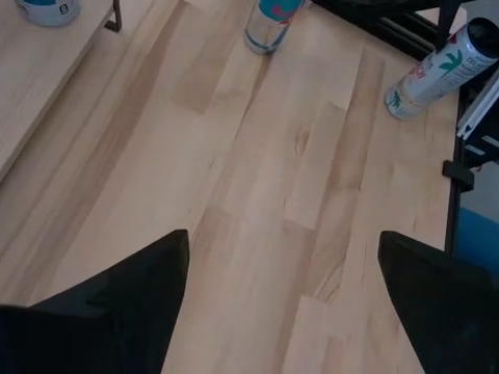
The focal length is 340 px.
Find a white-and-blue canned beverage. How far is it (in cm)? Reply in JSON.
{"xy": [472, 50], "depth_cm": 37.9}
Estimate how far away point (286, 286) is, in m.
0.393
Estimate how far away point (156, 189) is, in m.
0.376
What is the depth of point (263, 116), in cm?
44.5
